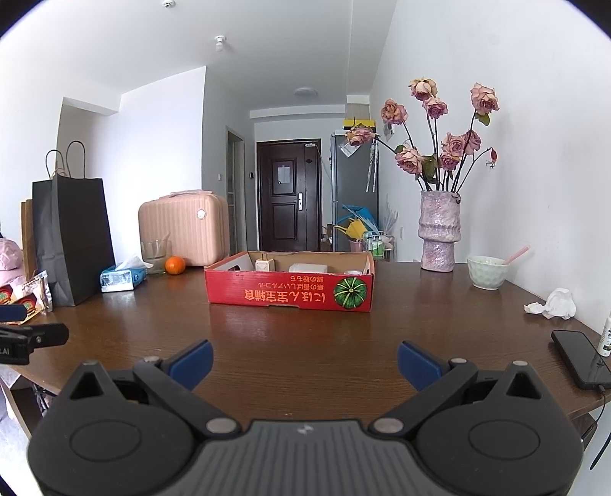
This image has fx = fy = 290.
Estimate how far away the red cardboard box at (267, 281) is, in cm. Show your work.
True size ≈ 31.8 cm
Edge pixels: (205, 281), (373, 281)
Size in pixels = 373 - 205 = 168 px
Depth = focal length · true size / size in pixels = 290 · 31.8 / 168 = 54.9 cm
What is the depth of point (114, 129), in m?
2.744
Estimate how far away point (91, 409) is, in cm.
4.9
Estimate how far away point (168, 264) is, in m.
0.784
